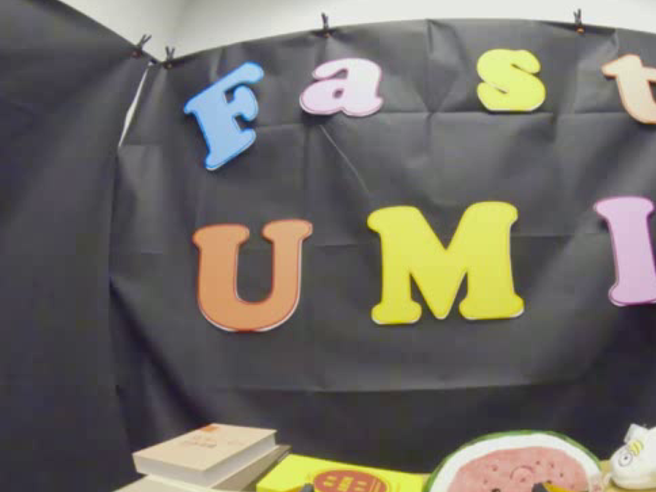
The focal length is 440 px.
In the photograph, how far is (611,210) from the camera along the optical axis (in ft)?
2.996

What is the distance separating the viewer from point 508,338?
0.895 m

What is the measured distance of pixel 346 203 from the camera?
1.100m

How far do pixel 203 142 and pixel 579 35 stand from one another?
4.166 ft

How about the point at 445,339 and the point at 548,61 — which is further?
the point at 548,61

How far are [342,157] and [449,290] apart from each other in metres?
0.488

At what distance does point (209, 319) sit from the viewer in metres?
1.117

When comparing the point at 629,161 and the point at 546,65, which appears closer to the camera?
the point at 629,161

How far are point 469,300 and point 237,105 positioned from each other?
991 mm

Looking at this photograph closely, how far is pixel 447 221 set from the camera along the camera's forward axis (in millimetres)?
1015

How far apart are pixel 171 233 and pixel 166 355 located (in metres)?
0.394

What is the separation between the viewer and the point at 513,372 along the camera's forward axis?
2.847ft

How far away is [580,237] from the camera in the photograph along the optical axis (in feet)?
3.009

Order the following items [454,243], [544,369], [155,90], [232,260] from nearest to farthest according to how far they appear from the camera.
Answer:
[544,369] < [454,243] < [232,260] < [155,90]

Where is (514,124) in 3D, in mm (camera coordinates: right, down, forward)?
(470, -386, 1044)

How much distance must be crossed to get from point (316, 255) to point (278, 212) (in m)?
0.183

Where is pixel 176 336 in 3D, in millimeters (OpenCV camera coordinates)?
(-420, 262, 1114)

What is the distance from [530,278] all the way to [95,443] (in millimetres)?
1225

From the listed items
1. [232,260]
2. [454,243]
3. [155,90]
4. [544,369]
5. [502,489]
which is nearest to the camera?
[502,489]

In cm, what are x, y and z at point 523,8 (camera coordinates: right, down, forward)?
(62.0, -102.1, 124.3)

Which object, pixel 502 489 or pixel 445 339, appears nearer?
pixel 502 489

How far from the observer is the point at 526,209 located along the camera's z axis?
97.5cm

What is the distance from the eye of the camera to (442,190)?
1.041 metres
